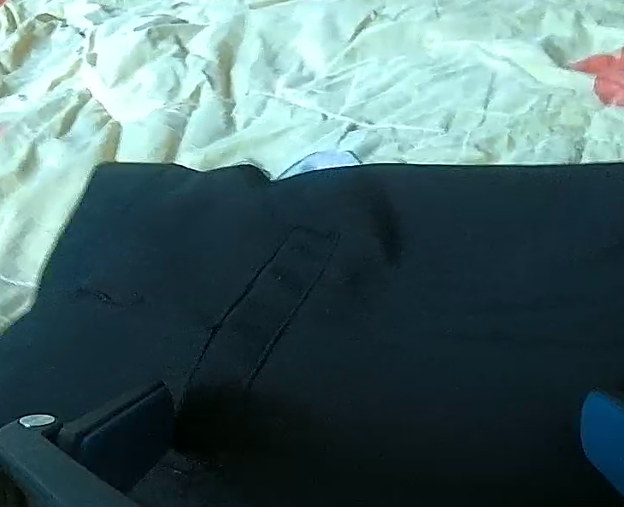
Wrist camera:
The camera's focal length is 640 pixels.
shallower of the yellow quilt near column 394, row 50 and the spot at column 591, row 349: spot at column 591, row 349
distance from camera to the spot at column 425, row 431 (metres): 0.150
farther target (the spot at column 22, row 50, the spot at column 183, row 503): spot at column 22, row 50
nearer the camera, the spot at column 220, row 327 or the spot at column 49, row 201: spot at column 220, row 327
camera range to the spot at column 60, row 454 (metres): 0.087
